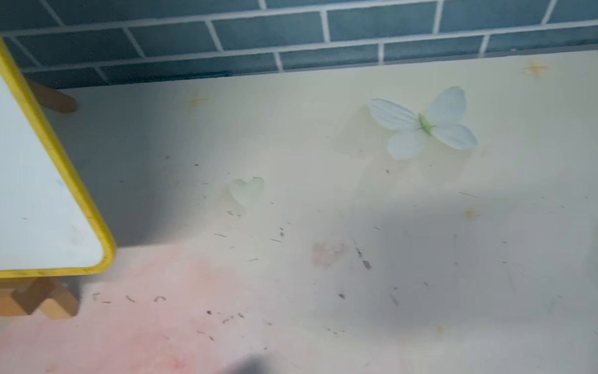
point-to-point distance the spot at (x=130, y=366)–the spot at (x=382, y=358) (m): 0.19
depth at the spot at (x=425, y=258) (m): 0.26
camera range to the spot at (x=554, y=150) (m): 0.30
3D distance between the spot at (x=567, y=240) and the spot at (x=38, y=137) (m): 0.38
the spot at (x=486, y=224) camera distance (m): 0.27
